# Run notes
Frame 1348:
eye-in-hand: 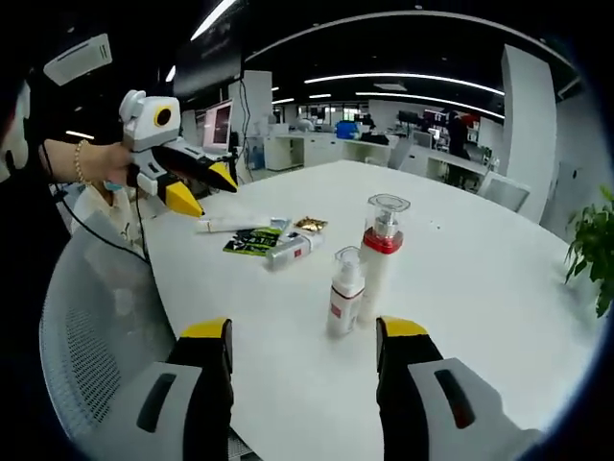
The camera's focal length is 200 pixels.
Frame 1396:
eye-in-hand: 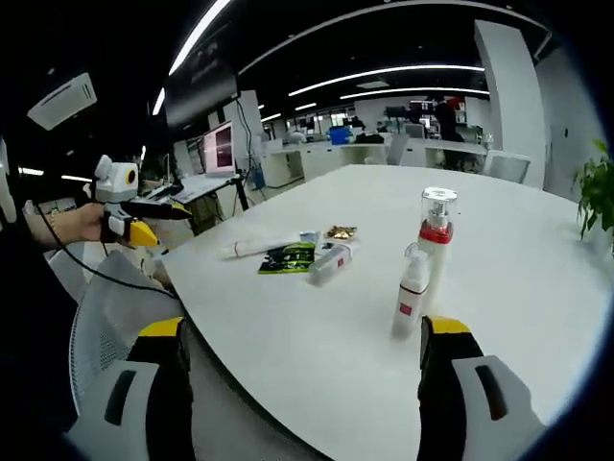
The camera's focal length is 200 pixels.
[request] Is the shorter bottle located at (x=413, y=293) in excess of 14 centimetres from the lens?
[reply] Yes.
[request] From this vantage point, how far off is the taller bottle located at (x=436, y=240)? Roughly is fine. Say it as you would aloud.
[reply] Eighteen centimetres.
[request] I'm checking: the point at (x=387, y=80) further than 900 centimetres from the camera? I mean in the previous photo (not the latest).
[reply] No.
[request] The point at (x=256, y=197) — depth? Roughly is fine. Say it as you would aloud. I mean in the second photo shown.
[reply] Three hundred seventy-three centimetres.
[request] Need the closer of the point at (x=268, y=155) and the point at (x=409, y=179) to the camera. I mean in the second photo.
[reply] The point at (x=409, y=179).
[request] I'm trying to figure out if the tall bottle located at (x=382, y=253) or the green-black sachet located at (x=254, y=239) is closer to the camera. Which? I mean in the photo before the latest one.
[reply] The tall bottle.
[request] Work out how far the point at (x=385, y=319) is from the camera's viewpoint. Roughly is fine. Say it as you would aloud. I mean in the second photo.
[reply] Twenty-five centimetres.
